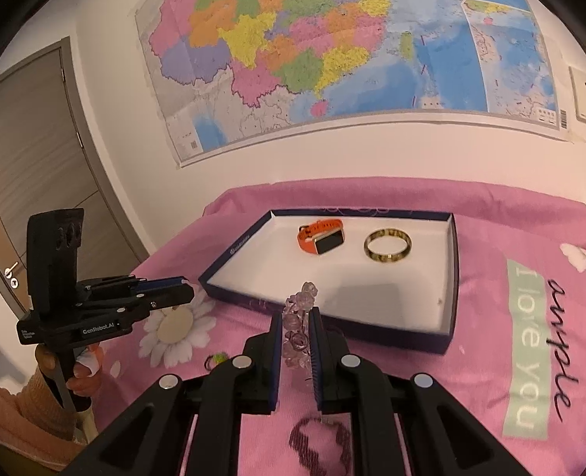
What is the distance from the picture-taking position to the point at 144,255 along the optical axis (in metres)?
1.25

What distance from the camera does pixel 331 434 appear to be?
0.421ft

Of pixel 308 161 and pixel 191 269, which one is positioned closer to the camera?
pixel 191 269

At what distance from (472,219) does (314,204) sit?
289 millimetres

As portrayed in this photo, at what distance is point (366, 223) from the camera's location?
331 mm

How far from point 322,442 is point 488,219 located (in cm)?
36.8

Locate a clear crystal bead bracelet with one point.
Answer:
(297, 320)

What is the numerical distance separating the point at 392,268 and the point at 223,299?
21.1cm

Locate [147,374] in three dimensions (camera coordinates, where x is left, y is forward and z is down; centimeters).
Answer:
(17.9, 21.3, 16.1)

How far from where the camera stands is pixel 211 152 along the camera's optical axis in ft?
1.89

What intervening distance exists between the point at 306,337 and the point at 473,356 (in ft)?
0.49

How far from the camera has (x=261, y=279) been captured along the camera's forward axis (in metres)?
0.31

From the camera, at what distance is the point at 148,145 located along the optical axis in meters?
0.72

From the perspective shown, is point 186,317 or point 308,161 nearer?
point 186,317

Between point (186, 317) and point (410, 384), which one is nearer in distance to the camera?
point (410, 384)

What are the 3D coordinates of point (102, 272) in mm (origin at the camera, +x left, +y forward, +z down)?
(1071, 1014, 164)

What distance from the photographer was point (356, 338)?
7.60 inches

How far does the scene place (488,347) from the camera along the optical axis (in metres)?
0.14
